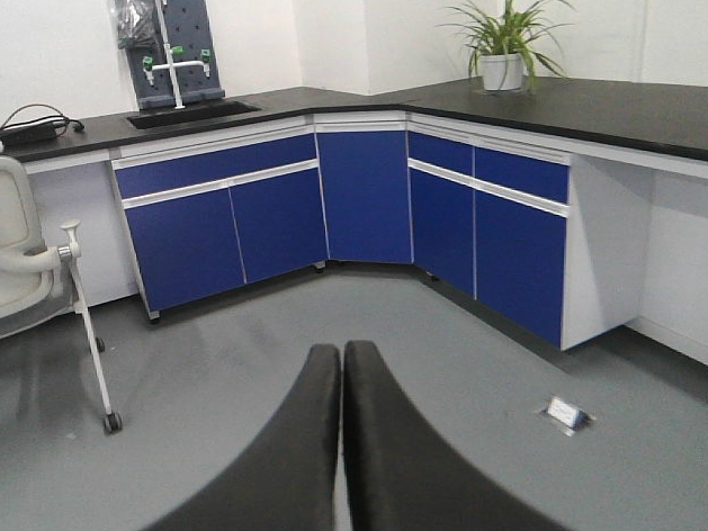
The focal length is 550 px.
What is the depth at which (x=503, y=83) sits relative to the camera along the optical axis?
2.061m

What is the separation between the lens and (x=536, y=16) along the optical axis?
2246 millimetres

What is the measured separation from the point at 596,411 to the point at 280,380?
36.77 inches

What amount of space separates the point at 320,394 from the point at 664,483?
4.993 ft

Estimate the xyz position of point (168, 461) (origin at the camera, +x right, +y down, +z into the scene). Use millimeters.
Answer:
(-504, 532, 1526)

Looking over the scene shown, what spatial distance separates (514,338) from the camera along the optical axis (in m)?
1.929

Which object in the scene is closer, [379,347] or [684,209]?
[684,209]

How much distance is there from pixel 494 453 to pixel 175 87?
1.979 meters

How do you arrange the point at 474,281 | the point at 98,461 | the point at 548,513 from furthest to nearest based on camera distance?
the point at 474,281 → the point at 98,461 → the point at 548,513

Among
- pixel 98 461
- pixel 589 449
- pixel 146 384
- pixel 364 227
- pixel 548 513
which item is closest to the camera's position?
pixel 548 513

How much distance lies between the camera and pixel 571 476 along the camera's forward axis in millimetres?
1382

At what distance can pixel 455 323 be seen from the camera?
2.044 m

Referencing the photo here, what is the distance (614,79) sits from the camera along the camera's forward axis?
2.025 m

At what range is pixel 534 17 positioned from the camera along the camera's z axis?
2.245m

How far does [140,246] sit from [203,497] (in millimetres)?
2124

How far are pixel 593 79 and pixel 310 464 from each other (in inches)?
90.33

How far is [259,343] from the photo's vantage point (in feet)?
6.642

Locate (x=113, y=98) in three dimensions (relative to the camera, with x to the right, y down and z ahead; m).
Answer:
(-1.072, -0.744, 2.423)

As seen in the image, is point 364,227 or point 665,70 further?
point 364,227

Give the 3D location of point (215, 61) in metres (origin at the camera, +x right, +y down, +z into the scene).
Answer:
(-0.652, -0.963, 2.563)

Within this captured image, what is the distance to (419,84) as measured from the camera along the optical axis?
2.426m

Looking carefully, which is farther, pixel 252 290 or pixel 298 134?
pixel 252 290

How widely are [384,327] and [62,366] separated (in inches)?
46.32
